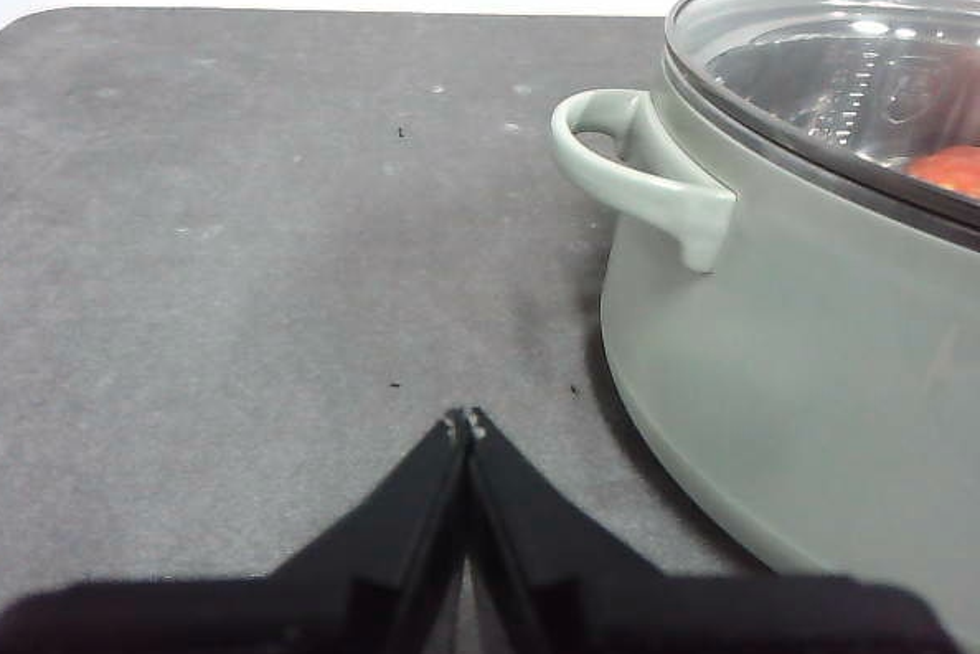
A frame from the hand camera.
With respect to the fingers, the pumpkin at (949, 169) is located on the right.
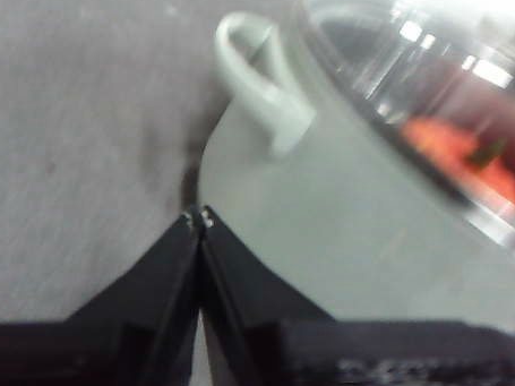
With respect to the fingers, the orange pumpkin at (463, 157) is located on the right.
